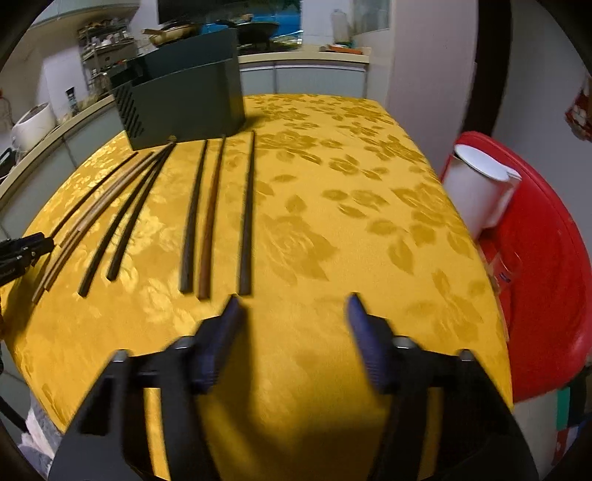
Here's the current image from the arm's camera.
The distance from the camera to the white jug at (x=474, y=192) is 32.9 cm.
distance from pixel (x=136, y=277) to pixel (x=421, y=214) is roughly 23.7 cm
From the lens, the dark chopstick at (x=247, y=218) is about 17.4 cm away.
